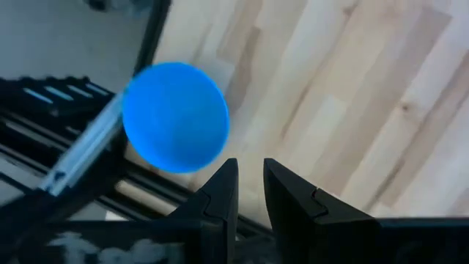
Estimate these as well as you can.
The z-distance from the camera to the blue bowl is 0.280 m.
The width of the blue bowl is 0.112 m.
